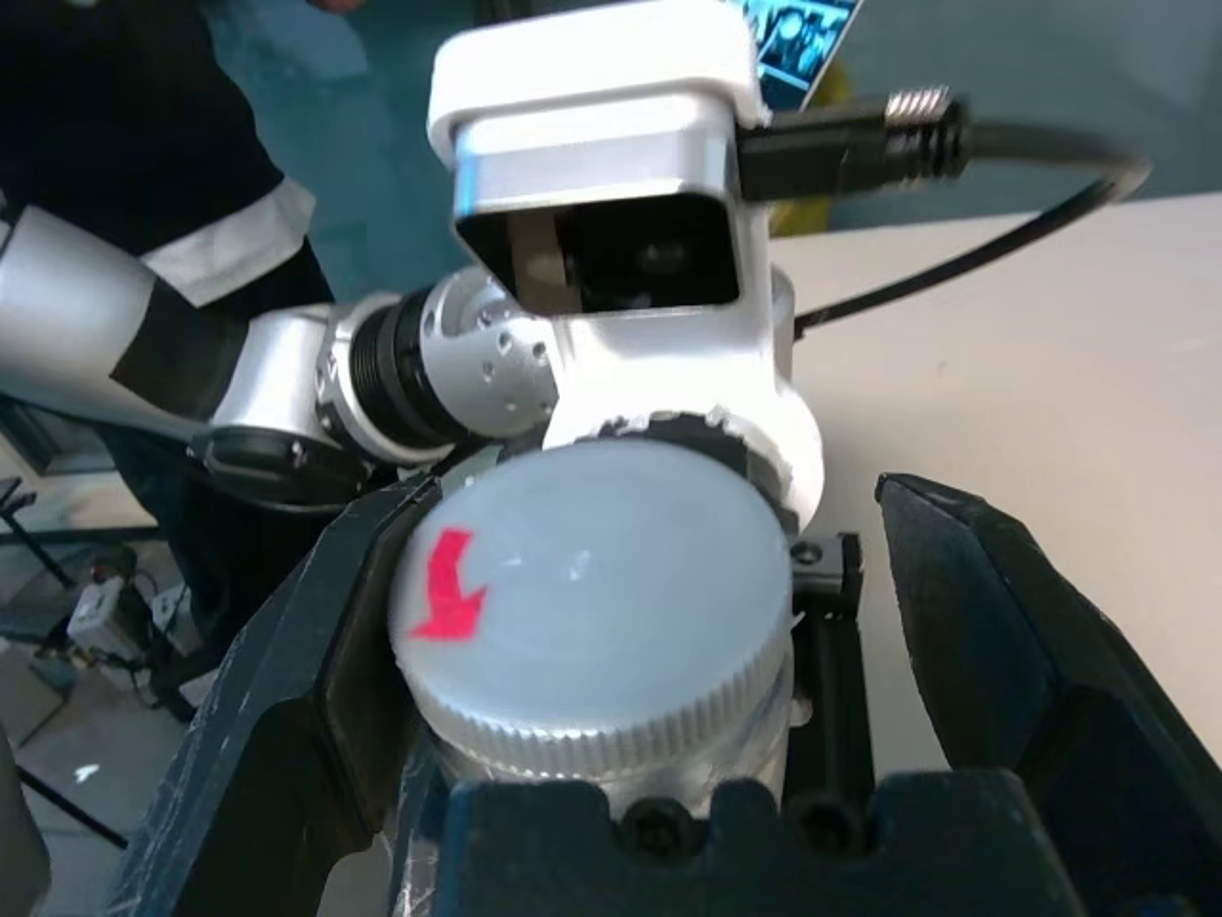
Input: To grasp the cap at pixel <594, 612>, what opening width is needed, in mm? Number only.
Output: 51
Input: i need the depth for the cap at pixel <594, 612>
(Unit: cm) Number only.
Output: 9.3
